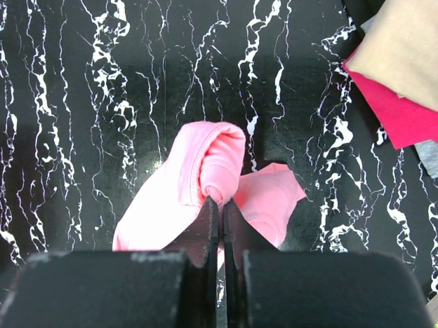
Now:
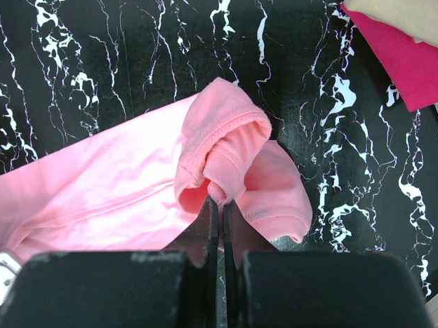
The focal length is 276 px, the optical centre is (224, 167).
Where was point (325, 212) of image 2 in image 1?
[325, 231]
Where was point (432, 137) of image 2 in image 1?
[413, 171]
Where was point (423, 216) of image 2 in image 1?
[408, 238]
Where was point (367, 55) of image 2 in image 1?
[362, 104]
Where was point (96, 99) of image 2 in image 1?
[134, 124]
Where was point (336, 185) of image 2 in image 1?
[335, 207]
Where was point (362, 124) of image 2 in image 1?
[357, 157]
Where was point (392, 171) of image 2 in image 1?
[382, 198]
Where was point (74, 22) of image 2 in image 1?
[124, 60]
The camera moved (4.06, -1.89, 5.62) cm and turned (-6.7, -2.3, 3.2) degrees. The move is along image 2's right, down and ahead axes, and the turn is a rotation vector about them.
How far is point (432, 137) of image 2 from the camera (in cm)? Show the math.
Match in image 1: (413, 171)
Lens distortion: small
Corrected for the turn = (413, 171) rotated by (6.7, 2.3, -3.2) degrees = (430, 127)
Parallax in y = 127 - 137 = -10 px
Pixels from centre = 127 - 167 = -40 px
Depth = (focal length × move down - pixels from centre × move ahead) / parallax = (276 × (-1.89) - (-40) × 5.62) / (-10) = (-521.64 - (-224.8)) / (-10) = -296.84 / (-10) = 29.7 cm
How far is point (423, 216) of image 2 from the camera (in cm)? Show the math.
Match in image 1: (408, 238)
Lens distortion: small
Corrected for the turn = (408, 238) rotated by (6.7, 2.3, -3.2) degrees = (423, 195)
Parallax in y = 195 - 216 = -21 px
Pixels from centre = 195 - 167 = 28 px
Depth = (focal length × move down - pixels from centre × move ahead) / parallax = (276 × (-1.89) - 28 × 5.62) / (-21) = (-521.64 - 157.36) / (-21) = -679 / (-21) = 32.3 cm
